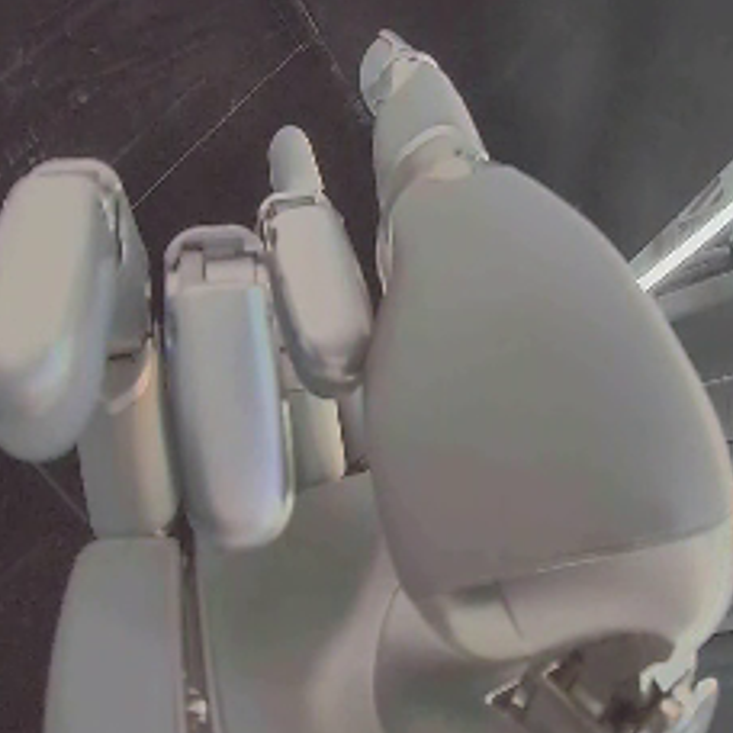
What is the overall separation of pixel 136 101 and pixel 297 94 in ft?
1.098

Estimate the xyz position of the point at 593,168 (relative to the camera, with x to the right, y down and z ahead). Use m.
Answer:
(0.645, -0.425, 1.064)

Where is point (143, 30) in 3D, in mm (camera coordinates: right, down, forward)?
(-423, -449, 627)

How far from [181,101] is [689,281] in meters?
3.074

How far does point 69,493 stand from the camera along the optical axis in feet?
2.010

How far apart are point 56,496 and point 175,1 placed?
2.335 feet

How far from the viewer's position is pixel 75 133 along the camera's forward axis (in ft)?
1.965

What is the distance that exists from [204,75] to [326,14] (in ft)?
1.071

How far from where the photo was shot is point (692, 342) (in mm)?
2388

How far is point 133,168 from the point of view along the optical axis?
672 mm

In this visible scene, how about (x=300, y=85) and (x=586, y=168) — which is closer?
(x=300, y=85)

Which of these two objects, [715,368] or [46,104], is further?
[715,368]

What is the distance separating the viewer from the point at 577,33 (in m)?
0.832

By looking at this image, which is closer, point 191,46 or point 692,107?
point 191,46

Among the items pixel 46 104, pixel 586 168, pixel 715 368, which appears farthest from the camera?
pixel 715 368

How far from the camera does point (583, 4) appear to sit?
78.4cm

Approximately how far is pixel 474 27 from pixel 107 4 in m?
0.788

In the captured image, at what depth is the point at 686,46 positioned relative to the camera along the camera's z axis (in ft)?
2.658

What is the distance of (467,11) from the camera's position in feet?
2.702

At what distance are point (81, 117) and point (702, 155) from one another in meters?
1.586

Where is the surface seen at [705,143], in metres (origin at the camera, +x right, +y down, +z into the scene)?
(1.031, -0.482, 0.978)

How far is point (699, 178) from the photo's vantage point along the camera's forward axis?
3.432 ft

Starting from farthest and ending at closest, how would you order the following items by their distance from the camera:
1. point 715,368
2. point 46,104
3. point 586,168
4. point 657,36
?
point 715,368 > point 586,168 > point 657,36 > point 46,104
